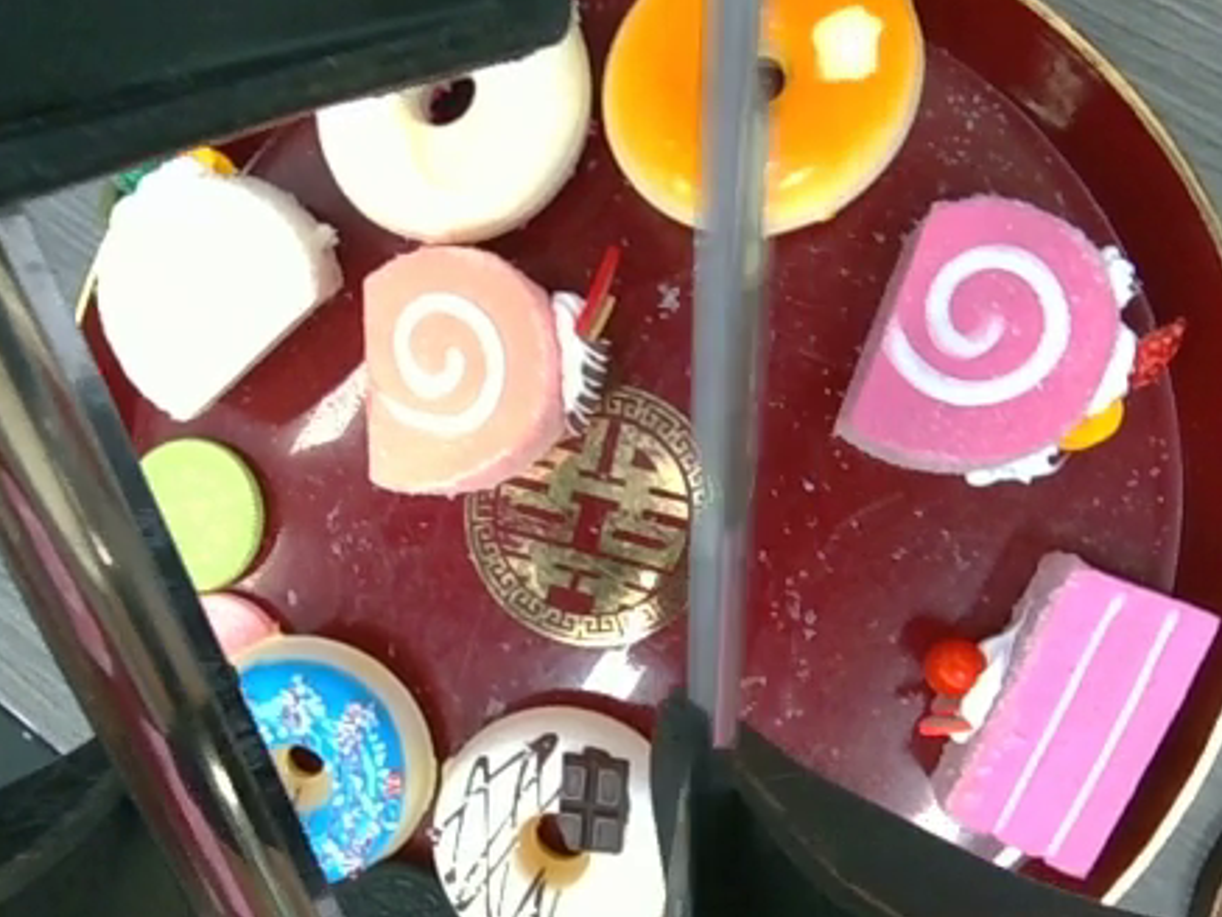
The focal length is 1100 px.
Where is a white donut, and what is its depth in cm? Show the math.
Location: (457, 143)
Edges: (346, 199), (591, 96)
Span in the image = sqrt((591 - 346)**2 + (199 - 96)**2) = 266 px
Physical span ~ 6.4 cm
Depth = focal length * physical span / span in the image = 1100 * 6.4 / 266 = 26.5 cm
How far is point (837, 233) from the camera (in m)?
0.268
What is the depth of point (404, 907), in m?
0.297
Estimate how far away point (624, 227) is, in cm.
28.1
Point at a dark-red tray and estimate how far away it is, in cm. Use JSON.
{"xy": [792, 546], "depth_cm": 27.8}
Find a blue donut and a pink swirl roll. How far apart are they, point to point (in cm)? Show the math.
Blue donut: pixel (322, 747), depth ~ 27.9 cm
Pink swirl roll: pixel (471, 367), depth ~ 26.0 cm
Gap across the image ~ 10.1 cm
Depth gap = 27.9 - 26.0 = 1.9 cm
Distance = sqrt(gap across the image**2 + depth gap**2) = sqrt(10.1**2 + 1.9**2) = 10.3 cm
